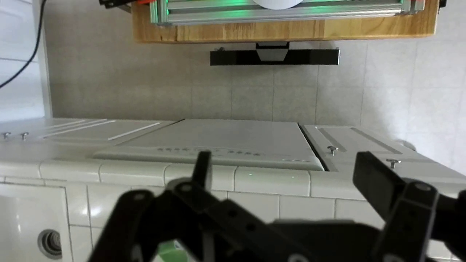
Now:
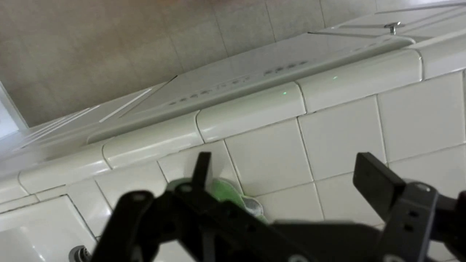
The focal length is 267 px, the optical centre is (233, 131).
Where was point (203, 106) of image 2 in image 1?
[176, 161]
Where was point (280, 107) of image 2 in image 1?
[218, 181]
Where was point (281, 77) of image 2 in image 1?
[233, 160]
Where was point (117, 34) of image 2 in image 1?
[151, 71]
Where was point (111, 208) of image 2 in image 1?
[88, 207]
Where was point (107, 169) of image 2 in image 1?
[98, 180]
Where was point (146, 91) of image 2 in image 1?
[154, 124]
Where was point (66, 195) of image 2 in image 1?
[64, 188]
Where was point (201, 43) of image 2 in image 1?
[214, 100]
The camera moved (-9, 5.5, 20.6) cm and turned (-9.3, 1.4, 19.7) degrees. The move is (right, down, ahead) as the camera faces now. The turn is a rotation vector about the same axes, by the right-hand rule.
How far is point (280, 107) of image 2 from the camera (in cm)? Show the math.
In image 1: (218, 181)
Lens distortion: small
Without the rotation = (218, 181) rotated by (9.3, -1.4, -19.7) degrees = (222, 141)
Disparity in x = 222 - 280 = -58 px
Pixels from centre = 222 - 233 = -11 px
Depth = (focal length * move right - pixels from centre * move ahead) / disparity = (267 * (-9) - (-11) * 20.6) / (-58) = (-2403 - (-226.6)) / (-58) = -2176.4 / (-58) = 37.5 cm
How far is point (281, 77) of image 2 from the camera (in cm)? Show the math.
In image 1: (233, 160)
Lens distortion: small
Without the rotation = (233, 160) rotated by (9.3, -1.4, -19.7) degrees = (229, 117)
Disparity in x = 229 - 281 = -52 px
Pixels from centre = 229 - 233 = -4 px
Depth = (focal length * move right - pixels from centre * move ahead) / disparity = (267 * (-9) - (-4) * 20.6) / (-52) = (-2403 - (-82.4)) / (-52) = -2320.6 / (-52) = 44.6 cm
